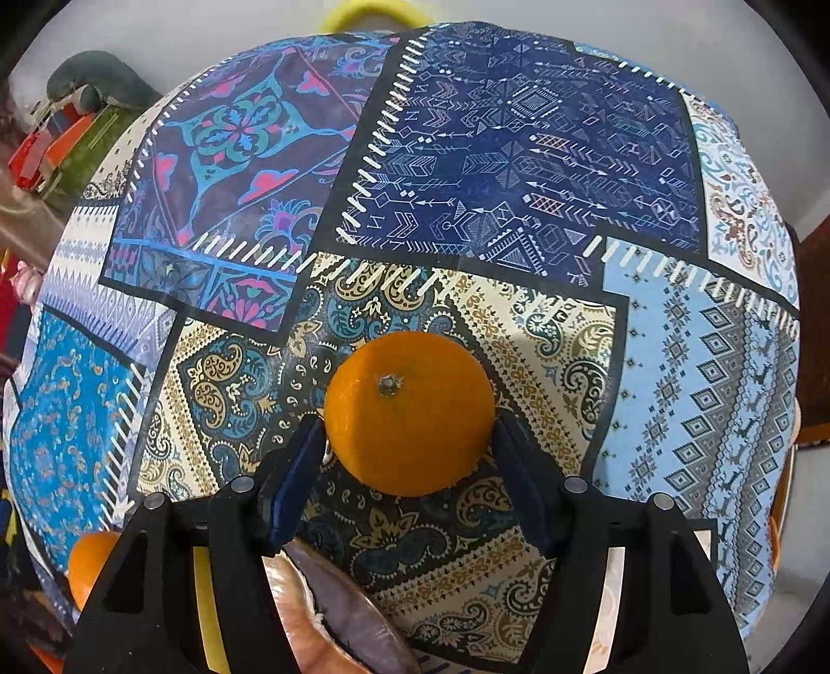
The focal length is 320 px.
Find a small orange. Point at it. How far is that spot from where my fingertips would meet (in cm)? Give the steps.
Where the fingertips would meet: pixel (408, 432), depth ≈ 12.9 cm
Small orange: pixel (410, 403), depth ≈ 10.0 cm
Ahead = object depth - fingertip depth = 10.0 - 12.9 = -2.9 cm
Right of the fingertips ≈ 0.0 cm
Down from the fingertips ≈ -1.8 cm
Distance = √(ahead² + right² + down²) = √((-2.9)² + 0.0² + (-1.8)²) = 3.4 cm
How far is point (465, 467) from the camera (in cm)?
10.6
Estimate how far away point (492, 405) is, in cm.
10.7
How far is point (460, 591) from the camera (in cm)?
10.0
